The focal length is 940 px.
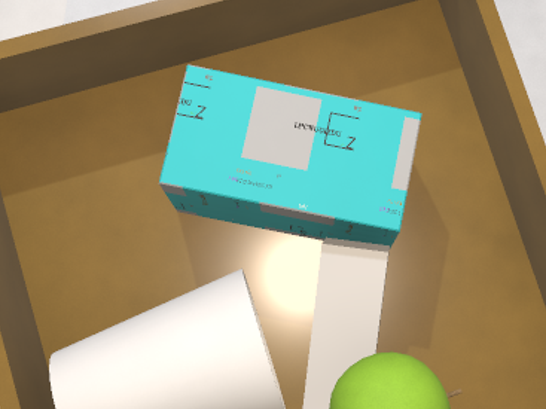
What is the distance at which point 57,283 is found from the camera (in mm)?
552

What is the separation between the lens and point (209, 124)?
0.491m

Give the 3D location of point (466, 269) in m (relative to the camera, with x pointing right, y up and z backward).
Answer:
(0.114, -0.039, -0.546)

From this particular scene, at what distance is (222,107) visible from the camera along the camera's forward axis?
493 mm

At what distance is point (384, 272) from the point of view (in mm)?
494

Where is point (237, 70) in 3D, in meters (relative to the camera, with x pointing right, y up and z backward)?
(-0.021, 0.081, -0.575)

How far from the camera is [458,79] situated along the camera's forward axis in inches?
22.44

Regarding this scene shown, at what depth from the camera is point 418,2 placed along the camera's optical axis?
0.581m

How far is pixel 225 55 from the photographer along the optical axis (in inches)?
22.72

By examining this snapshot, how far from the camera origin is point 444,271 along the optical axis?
54.6 centimetres

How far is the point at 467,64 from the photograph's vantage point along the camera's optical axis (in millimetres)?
556
